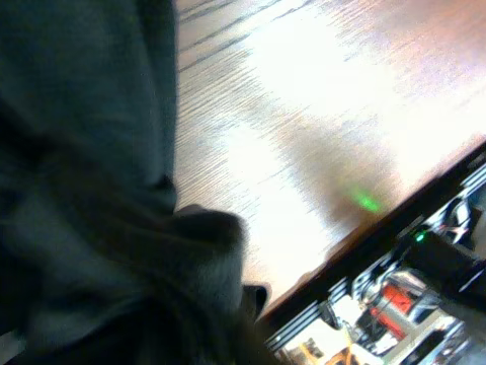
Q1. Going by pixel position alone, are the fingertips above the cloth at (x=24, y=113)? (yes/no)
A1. No.

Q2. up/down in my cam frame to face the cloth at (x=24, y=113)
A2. Up.

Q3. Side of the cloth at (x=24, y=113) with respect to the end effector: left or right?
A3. Left.

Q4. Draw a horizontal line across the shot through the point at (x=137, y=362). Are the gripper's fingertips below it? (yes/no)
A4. No.

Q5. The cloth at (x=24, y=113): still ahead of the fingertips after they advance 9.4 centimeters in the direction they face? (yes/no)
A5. No.

